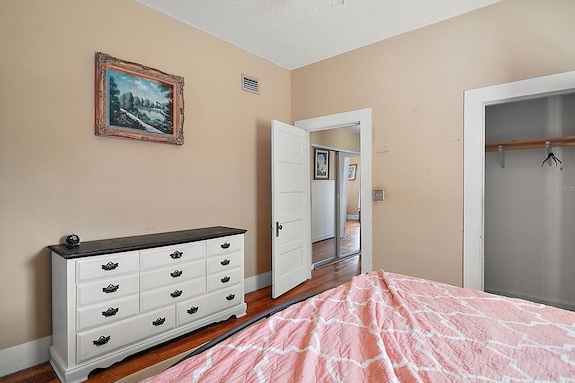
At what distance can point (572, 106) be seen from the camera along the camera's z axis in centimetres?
313

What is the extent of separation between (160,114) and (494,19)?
3132 mm

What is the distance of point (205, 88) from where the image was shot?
3.15 metres

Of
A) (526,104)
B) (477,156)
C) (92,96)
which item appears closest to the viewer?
(92,96)

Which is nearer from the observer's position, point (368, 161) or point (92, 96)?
point (92, 96)

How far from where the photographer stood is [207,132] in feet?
10.4

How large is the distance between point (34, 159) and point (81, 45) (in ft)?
3.18

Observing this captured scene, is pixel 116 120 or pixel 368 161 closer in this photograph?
pixel 116 120

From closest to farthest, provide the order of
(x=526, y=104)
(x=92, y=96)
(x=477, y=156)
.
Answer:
(x=92, y=96) → (x=477, y=156) → (x=526, y=104)

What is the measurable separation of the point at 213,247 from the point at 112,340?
1.02 metres

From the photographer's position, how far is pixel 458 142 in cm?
289

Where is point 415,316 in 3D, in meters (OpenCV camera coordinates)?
(0.60, 0.58, 1.43)

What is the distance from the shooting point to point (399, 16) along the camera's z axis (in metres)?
2.87

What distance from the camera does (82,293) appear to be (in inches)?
76.6

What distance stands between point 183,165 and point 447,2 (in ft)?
9.37

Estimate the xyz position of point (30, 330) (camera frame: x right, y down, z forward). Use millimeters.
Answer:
(-1852, 1001, 2076)

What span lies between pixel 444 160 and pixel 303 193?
5.65 ft

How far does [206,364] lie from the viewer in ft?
3.40

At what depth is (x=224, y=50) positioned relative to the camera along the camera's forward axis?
3328 millimetres

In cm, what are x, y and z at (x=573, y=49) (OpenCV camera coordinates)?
(223, -111, 241)

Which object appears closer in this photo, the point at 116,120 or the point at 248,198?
the point at 116,120

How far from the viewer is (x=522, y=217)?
11.1ft

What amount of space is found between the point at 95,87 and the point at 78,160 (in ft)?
2.01
